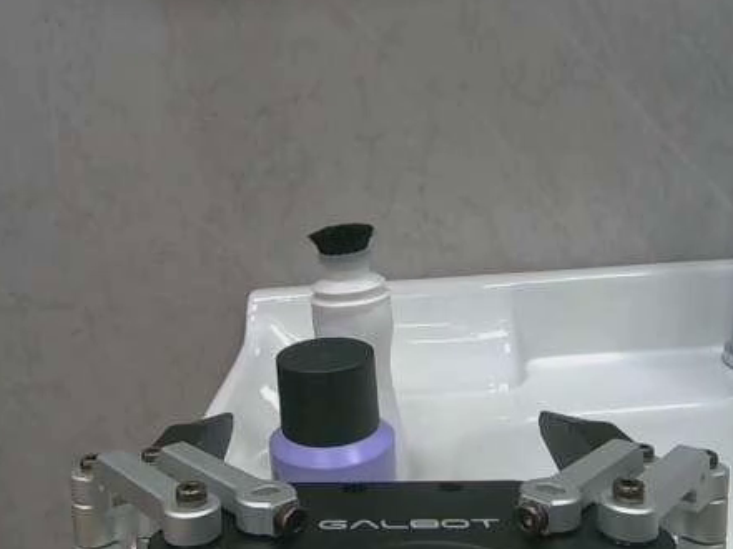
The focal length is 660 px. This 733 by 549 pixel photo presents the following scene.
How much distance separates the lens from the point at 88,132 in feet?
1.71

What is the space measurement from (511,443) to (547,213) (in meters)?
0.20

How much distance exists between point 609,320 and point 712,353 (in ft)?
0.28

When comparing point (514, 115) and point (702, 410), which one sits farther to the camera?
point (514, 115)

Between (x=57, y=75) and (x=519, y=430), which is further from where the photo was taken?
(x=57, y=75)

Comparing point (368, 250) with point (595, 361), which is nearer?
point (368, 250)

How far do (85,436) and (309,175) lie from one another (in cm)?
31.3

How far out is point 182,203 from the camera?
0.54m

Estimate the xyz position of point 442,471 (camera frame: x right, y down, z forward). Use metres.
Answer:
(0.046, 0.119, 0.392)

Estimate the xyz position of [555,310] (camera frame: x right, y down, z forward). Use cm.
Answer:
(15.3, 2.9, 52.9)

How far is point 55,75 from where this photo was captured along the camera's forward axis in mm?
512

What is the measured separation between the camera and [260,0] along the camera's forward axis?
503 mm

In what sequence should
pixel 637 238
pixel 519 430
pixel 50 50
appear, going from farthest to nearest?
pixel 637 238 > pixel 50 50 > pixel 519 430

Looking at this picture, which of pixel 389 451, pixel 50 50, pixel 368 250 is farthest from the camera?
pixel 50 50

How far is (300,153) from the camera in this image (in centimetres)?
52.9

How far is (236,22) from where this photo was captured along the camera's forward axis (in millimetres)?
506

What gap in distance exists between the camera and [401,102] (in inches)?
20.53

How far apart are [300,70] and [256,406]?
26.5 centimetres

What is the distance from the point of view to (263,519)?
0.425 feet

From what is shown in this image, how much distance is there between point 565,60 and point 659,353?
9.71 inches

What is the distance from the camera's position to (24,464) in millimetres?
587

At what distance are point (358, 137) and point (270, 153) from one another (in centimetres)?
7.3

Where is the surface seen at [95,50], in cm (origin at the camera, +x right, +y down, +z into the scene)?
(-21.5, -17.7, 50.9)
